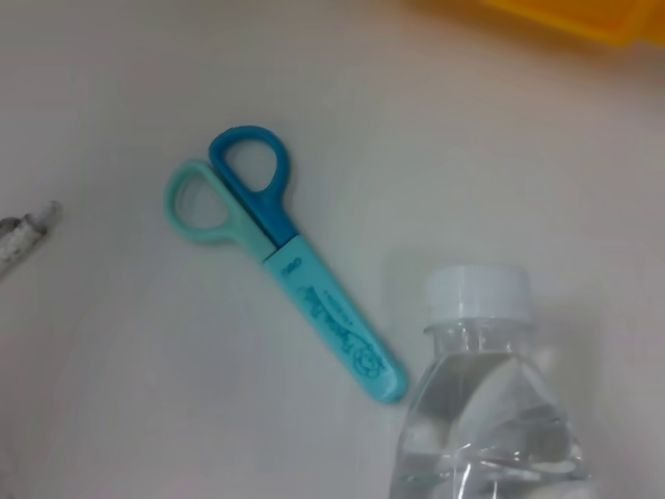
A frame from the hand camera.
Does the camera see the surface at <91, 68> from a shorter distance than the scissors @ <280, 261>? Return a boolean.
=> False
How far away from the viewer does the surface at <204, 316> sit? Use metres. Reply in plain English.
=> The surface at <204, 316> appears at a camera distance of 0.238 metres.
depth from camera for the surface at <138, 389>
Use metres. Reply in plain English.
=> The surface at <138, 389> appears at a camera distance of 0.236 metres.
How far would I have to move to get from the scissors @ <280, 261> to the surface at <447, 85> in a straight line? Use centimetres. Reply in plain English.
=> A string stretched from the scissors @ <280, 261> to the surface at <447, 85> would measure 9.3 centimetres.
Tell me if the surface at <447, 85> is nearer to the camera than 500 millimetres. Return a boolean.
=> True
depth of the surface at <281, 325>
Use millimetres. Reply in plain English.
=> The camera is separated from the surface at <281, 325> by 231 millimetres.
